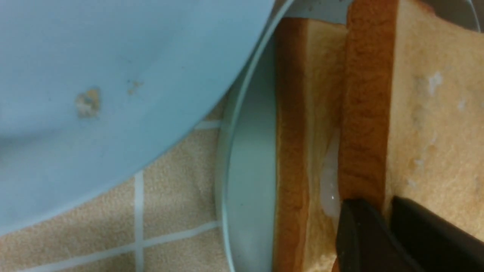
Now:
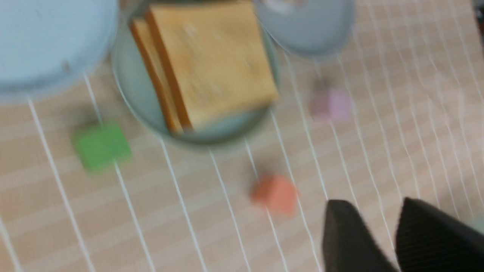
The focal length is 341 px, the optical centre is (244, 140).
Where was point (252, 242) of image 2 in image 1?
out of view
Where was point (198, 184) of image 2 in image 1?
out of view
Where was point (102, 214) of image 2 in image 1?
out of view
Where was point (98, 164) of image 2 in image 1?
out of view
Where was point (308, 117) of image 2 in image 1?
hidden
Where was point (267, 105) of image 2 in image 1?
hidden
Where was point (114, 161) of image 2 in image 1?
out of view
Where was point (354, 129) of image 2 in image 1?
out of view
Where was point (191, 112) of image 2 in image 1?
out of view
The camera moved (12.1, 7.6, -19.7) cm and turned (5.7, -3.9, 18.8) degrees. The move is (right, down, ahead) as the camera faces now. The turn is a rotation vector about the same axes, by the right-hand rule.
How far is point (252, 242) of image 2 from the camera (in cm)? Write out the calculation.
In image 1: out of view, so can't triangulate
Depth by eye ≈ 38.3 cm
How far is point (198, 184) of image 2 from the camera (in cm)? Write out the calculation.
In image 1: out of view, so can't triangulate
Depth by eye ≈ 35.6 cm
